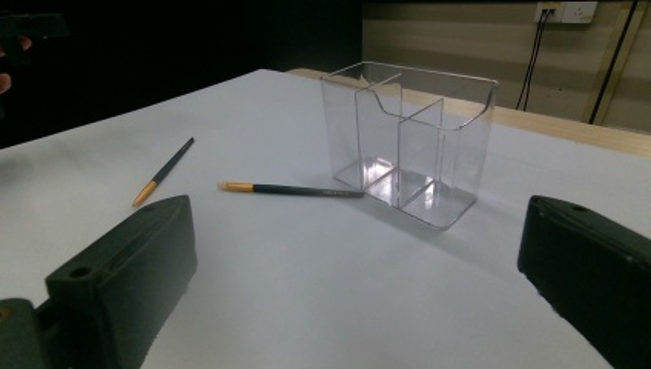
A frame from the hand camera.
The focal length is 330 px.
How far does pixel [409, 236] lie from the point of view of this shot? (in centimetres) 25.5 centimetres
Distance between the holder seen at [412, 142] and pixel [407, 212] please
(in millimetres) 66 millimetres
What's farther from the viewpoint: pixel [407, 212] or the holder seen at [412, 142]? Pixel [407, 212]
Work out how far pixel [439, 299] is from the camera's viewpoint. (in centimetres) 20.5 centimetres
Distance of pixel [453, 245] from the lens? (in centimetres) 24.2 centimetres
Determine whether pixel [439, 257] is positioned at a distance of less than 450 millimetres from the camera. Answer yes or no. Yes
